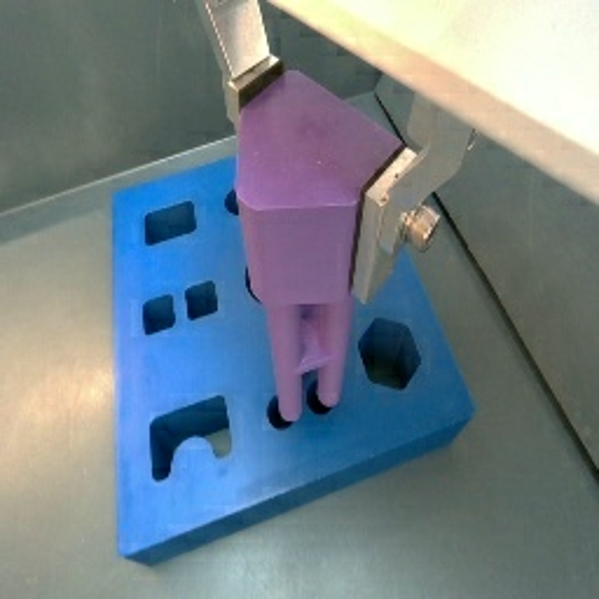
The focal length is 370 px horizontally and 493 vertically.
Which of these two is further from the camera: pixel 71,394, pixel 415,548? Pixel 71,394.
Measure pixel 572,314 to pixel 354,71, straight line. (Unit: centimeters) ~29.7cm.
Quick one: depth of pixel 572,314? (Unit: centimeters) ~27.4cm.
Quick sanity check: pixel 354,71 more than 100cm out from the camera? No.
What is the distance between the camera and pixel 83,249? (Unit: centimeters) ~36.2cm.
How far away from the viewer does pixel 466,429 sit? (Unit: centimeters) ~27.8cm.
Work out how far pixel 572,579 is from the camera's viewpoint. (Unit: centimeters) ~23.6cm.
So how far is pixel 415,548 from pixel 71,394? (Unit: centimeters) ~27.9cm.
